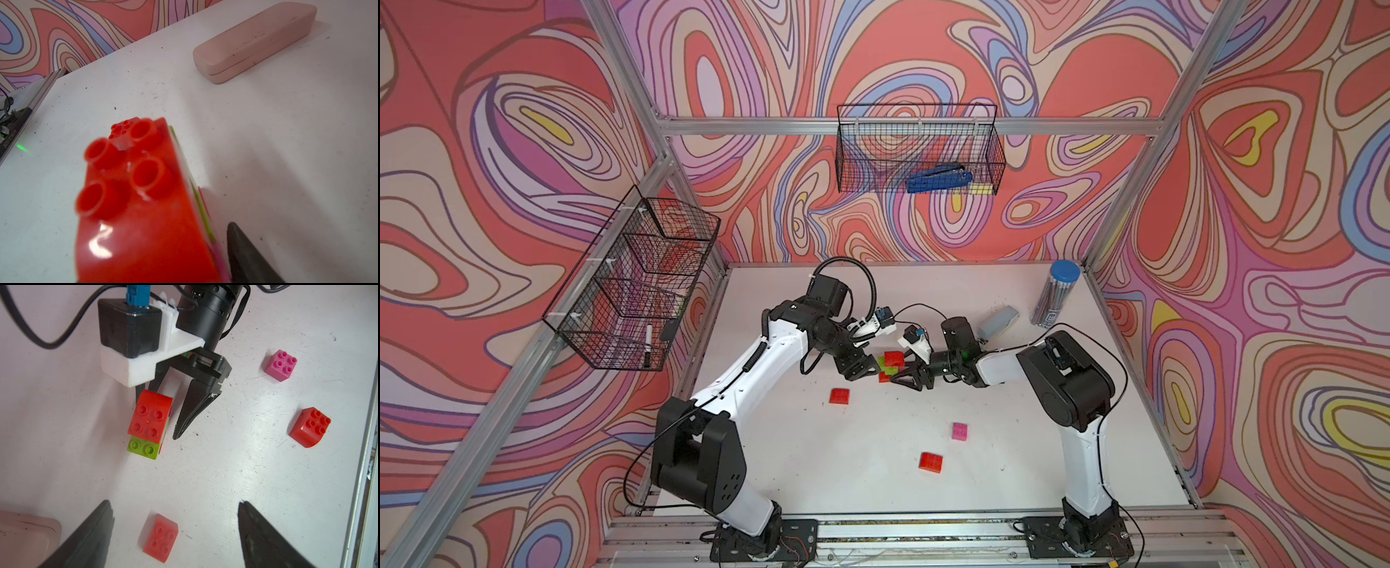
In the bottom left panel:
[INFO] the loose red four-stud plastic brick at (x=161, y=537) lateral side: Left
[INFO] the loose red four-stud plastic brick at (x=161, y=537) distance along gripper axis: 67mm
